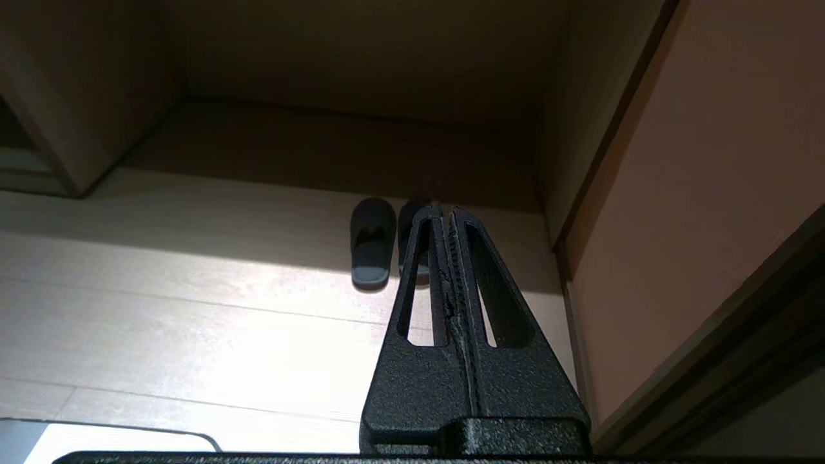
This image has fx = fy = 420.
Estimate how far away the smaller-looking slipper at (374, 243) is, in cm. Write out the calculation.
Real size ≈ 9.8 cm
Edge pixels: (350, 243), (393, 243)
Size in pixels = 393 - 350 = 43 px
Depth = focal length × real size / size in pixels = 420 × 9.8 / 43 = 95.7 cm
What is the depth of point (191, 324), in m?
0.813
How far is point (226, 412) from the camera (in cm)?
70.3
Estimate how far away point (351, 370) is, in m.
0.768
